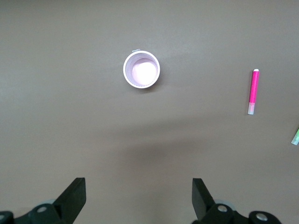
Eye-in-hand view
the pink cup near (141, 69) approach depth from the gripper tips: 35.3 centimeters
